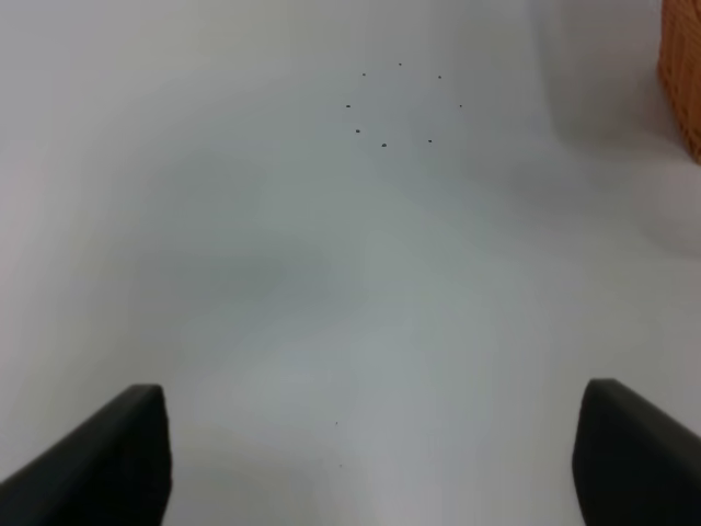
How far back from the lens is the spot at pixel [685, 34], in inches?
~17.1 in.
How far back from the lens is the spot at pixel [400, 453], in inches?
~14.3 in.
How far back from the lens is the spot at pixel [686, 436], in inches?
~3.9 in.
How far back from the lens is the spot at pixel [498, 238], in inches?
~17.2 in.
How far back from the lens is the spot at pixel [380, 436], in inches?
~14.5 in.
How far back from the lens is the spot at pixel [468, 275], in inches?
~16.6 in.
